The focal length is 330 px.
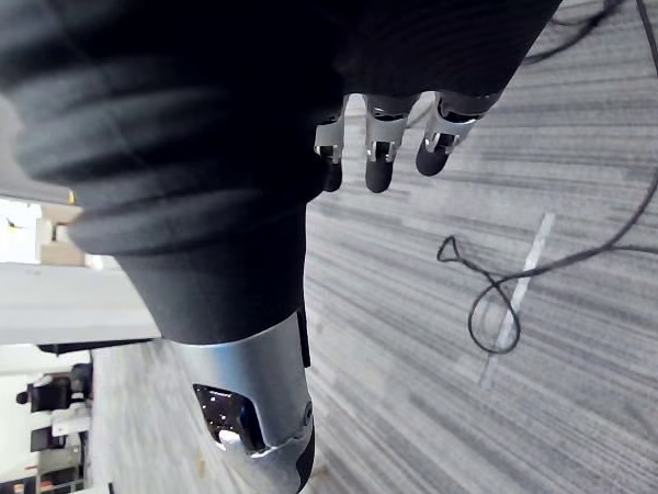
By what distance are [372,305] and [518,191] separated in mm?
408

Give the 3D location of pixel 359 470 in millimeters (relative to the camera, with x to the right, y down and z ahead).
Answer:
(75, 549, 796)

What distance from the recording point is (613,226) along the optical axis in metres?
0.492

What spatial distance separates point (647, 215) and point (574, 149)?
0.145 m

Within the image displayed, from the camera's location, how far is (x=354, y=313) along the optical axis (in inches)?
34.57

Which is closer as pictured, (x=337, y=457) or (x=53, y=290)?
(x=337, y=457)

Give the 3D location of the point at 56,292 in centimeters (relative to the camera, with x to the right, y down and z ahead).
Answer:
(-159.9, 26.7, 191.2)

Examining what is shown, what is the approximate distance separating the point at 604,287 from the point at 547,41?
1.375 feet

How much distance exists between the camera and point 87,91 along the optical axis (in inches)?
1.74

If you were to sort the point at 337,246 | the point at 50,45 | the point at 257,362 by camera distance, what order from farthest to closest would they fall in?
1. the point at 337,246
2. the point at 257,362
3. the point at 50,45

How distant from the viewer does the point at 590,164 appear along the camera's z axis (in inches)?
20.57

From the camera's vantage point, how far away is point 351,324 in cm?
88.3

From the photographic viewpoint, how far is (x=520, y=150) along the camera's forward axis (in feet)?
1.990

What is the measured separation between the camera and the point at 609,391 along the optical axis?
0.463 m

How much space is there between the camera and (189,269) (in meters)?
0.055

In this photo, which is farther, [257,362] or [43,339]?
[43,339]

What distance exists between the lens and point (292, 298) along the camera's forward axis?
6.9 cm

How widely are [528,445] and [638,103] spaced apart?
53.9cm

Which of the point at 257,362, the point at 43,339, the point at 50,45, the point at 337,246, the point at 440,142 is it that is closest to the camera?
the point at 50,45

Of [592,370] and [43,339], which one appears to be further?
[43,339]

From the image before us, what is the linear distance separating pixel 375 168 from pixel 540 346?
523 mm

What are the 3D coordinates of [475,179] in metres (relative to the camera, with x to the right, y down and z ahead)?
(0.289, -0.133, 0.669)

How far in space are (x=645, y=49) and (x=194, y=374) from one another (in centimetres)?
70.6
